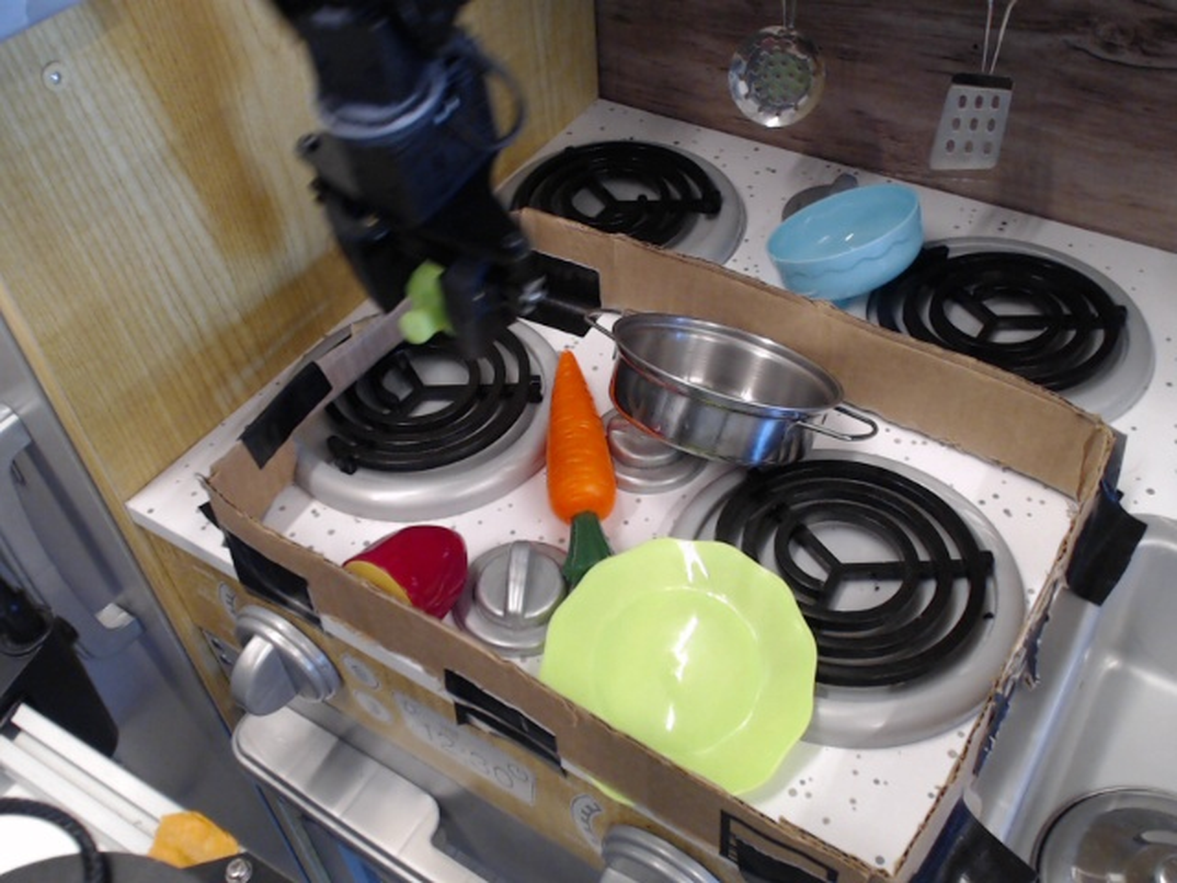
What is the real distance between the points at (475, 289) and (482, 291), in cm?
0.4
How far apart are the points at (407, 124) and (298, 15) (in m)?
0.04
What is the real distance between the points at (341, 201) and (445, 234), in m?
0.06
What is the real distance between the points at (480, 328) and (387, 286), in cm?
5.7
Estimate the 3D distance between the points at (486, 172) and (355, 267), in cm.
7.1
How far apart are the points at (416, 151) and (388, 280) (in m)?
0.09
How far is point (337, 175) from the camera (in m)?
0.39
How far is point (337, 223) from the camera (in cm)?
40.2
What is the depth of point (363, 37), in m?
0.32
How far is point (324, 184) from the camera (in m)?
0.41
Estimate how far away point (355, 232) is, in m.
0.40
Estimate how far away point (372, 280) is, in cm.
42.4
